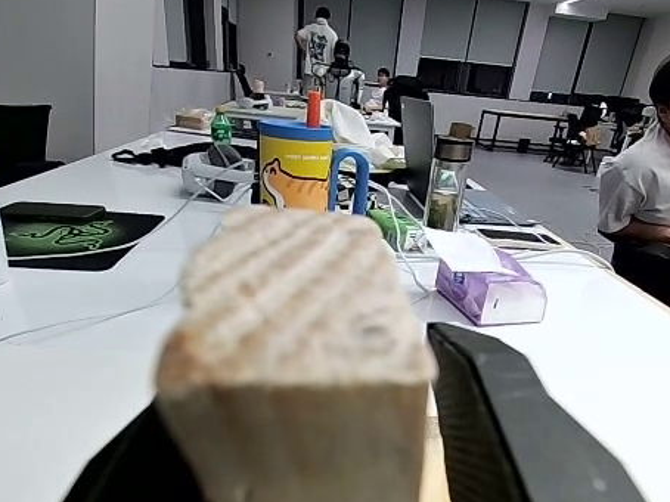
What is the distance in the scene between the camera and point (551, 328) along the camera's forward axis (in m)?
0.533

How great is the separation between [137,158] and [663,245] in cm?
151.6

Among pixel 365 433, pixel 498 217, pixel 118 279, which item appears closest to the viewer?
pixel 365 433

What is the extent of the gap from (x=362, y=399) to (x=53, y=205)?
0.906 metres

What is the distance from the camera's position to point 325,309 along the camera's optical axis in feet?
0.210

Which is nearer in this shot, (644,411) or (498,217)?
(644,411)

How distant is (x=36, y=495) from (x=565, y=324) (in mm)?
557

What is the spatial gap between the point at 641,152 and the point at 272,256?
5.118ft

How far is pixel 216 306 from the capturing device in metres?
0.063

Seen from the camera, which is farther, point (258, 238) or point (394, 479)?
point (258, 238)

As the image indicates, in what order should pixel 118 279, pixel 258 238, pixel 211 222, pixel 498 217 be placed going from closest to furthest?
pixel 258 238 → pixel 118 279 → pixel 211 222 → pixel 498 217

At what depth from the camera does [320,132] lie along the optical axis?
495 millimetres

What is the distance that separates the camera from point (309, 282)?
0.069 m

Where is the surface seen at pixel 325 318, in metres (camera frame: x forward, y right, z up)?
(0.062, -0.001, -0.010)

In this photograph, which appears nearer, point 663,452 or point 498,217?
point 663,452

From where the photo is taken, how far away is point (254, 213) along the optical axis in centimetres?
8.6

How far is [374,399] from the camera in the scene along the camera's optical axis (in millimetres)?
53

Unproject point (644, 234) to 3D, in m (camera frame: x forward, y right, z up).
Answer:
(1.333, 0.929, 0.049)

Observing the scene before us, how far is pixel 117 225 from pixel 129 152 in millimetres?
634

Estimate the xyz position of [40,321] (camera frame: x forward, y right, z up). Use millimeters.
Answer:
(466, -303, -73)

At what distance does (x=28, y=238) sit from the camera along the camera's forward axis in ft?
2.240

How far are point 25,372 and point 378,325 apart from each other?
42.9 cm

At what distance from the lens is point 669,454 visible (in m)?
0.335
